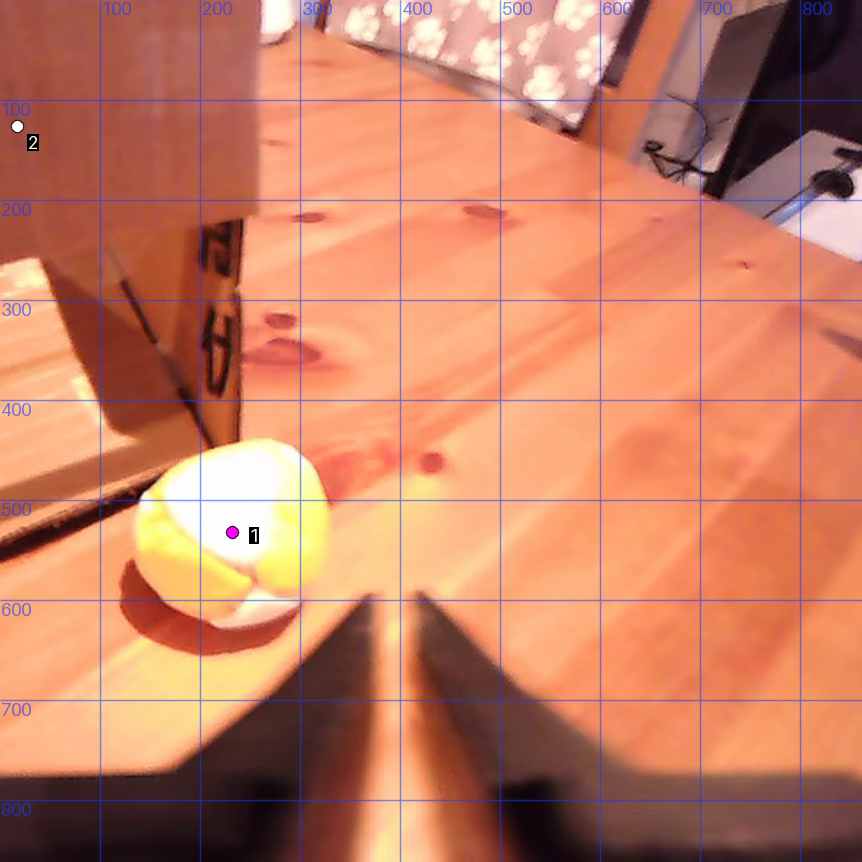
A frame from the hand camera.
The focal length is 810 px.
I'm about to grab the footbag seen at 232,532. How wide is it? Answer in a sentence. The span of the footbag seen at 232,532 from edge to edge is 5.8 centimeters.
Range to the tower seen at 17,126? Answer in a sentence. From where the picture was taken, the tower seen at 17,126 is about 18.0 centimeters away.
